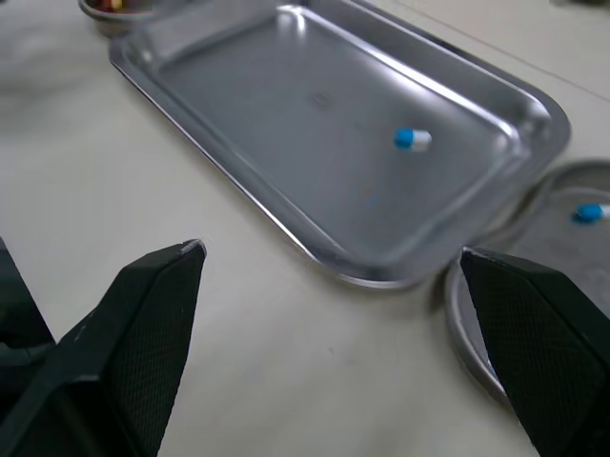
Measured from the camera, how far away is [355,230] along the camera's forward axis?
0.712ft

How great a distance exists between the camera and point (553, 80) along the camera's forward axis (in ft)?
0.987

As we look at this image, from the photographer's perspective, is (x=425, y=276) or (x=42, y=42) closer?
(x=425, y=276)

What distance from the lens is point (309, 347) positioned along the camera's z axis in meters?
0.180

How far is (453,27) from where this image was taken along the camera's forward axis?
13.71 inches

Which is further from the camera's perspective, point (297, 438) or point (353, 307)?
point (353, 307)

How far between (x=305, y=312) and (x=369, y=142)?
0.132 m

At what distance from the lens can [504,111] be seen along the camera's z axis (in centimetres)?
26.5

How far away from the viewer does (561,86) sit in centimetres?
29.7

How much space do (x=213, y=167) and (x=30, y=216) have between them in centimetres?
11.3

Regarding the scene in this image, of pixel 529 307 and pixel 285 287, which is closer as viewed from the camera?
pixel 529 307

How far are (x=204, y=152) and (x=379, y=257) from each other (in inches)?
4.78

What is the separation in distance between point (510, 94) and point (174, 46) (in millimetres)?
271

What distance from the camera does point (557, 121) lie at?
0.239m

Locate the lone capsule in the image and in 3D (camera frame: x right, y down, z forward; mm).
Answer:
(413, 139), at (73, -62, 255)

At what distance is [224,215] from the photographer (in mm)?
224

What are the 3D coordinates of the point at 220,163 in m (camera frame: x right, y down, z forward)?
(-0.051, -0.039, 0.221)

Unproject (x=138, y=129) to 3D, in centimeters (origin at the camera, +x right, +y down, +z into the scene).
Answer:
(-12.1, -7.2, 26.8)
